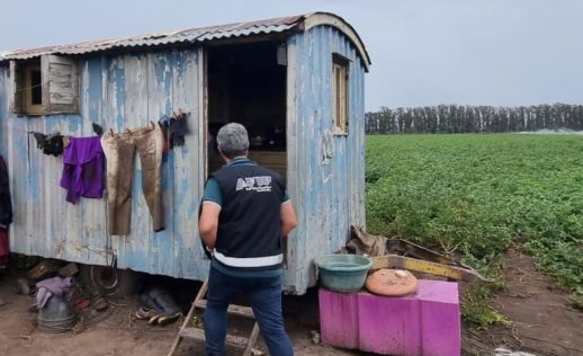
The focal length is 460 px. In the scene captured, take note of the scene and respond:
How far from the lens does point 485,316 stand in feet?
16.6

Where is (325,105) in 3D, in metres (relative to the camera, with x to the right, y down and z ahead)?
(0.39, -0.83, 5.16)

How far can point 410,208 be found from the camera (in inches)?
364

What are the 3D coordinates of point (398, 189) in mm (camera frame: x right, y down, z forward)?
(2957, 319, 12411)

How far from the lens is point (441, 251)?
739 centimetres

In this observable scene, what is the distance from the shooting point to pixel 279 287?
3.60 m

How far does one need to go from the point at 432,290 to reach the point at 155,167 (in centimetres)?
326

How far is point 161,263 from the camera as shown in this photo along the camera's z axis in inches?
214

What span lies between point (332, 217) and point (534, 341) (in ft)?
8.38

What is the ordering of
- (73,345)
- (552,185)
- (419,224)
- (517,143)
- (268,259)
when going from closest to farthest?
(268,259) < (73,345) < (419,224) < (552,185) < (517,143)

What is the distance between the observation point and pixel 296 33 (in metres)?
4.58

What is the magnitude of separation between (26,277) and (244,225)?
4787 millimetres

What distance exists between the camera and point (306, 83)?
4.75 metres

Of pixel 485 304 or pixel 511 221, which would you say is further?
pixel 511 221

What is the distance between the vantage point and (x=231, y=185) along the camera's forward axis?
342cm

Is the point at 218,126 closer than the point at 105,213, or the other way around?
the point at 105,213

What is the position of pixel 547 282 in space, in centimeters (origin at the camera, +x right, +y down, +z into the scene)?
(363, 147, 630)

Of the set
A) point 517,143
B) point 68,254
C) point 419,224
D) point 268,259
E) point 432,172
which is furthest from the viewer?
point 517,143

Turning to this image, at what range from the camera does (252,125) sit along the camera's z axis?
886 cm

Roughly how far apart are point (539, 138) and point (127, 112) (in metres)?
43.6

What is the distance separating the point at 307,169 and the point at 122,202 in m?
2.30

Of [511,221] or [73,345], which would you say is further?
[511,221]

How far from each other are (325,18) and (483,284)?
13.1 ft
